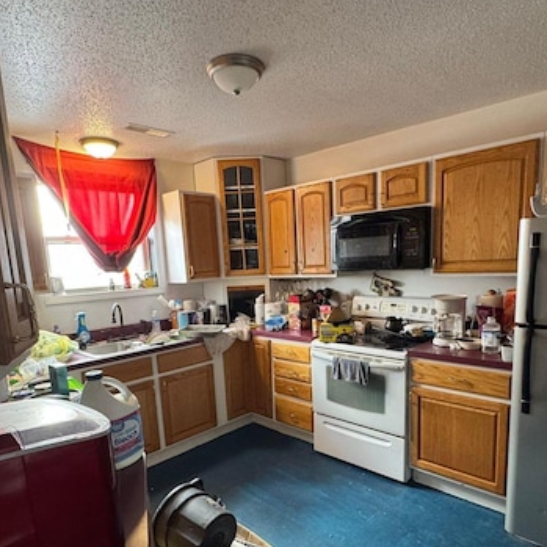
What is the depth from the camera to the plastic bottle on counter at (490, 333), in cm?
226.8
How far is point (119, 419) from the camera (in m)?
1.079
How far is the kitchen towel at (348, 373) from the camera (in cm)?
259.6
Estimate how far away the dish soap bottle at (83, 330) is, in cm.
303.1
